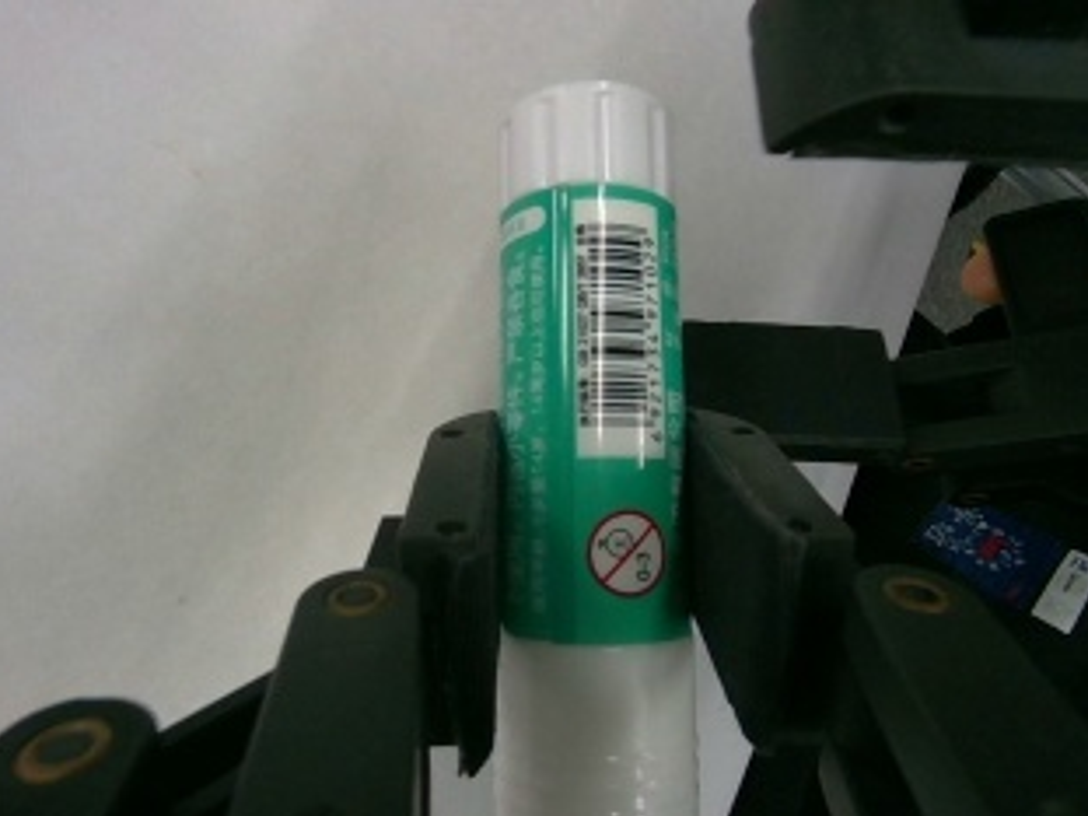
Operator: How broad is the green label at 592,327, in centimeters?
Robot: Around 2 centimeters, I'd say.
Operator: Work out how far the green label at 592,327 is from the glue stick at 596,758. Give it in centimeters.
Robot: I'd say 4 centimeters.
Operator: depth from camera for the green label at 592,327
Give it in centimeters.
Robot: Close to 8 centimeters.
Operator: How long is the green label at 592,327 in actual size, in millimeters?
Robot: I'd say 50 millimeters.
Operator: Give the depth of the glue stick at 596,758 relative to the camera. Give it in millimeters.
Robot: 77 millimeters, roughly.
